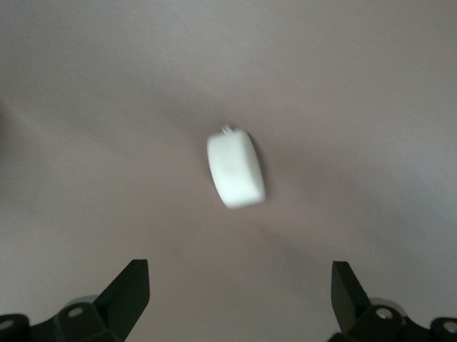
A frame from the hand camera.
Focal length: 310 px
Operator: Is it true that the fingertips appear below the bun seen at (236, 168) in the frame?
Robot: Yes
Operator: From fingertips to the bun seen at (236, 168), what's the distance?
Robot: Approx. 106 millimetres
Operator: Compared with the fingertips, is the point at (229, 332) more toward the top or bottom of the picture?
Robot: Bottom
